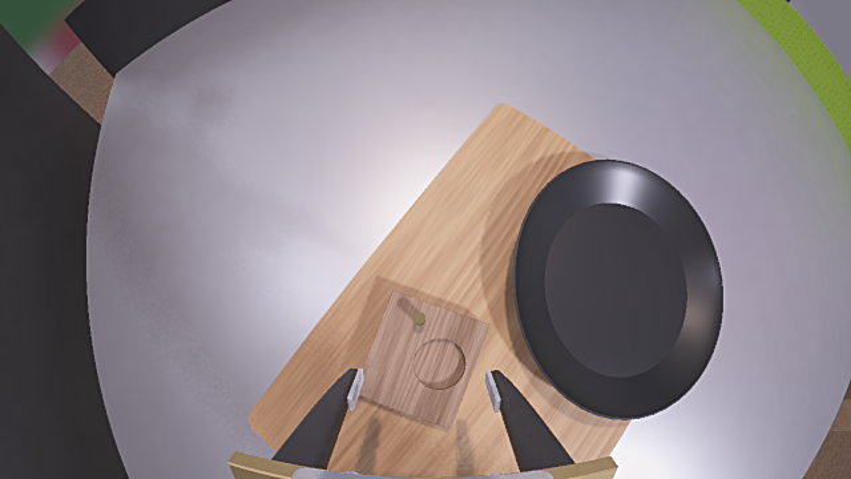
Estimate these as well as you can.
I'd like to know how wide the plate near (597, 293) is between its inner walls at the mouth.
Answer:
222 millimetres
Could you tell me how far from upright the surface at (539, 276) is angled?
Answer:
58 degrees
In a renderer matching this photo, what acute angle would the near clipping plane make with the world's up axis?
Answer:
72 degrees
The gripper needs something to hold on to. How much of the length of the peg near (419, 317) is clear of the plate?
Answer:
15 millimetres
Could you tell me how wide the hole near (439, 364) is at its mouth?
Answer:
37 millimetres
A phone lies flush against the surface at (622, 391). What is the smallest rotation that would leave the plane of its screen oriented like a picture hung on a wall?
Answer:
56 degrees
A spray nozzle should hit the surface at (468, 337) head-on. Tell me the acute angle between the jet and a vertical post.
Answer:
0 degrees
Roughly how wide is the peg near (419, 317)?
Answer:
8 millimetres
